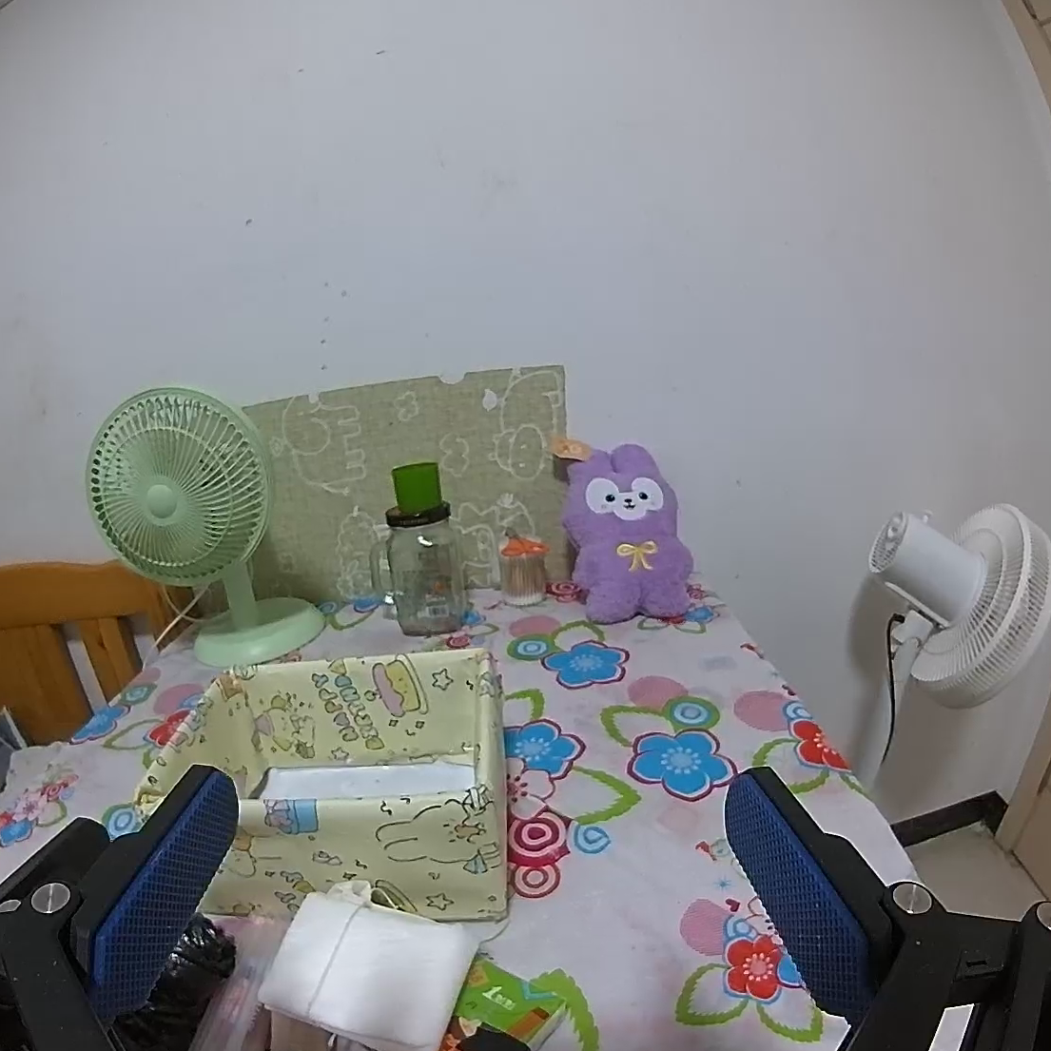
Give me the depth of the flowered sheet at (x=694, y=1041). Use mm. Number only. 201
How wide is the purple plush at (x=620, y=508), for grasping purposes, in mm? Number only. 118
i need the depth for the purple plush at (x=620, y=508)
Use mm. Number only. 640
what's the real distance the purple plush at (x=620, y=508) to the flowered sheet at (x=694, y=1041)
Use mm. Number only. 539
From this vantage point, how far off is the white floor fan at (x=980, y=590), in mm? Number only. 545
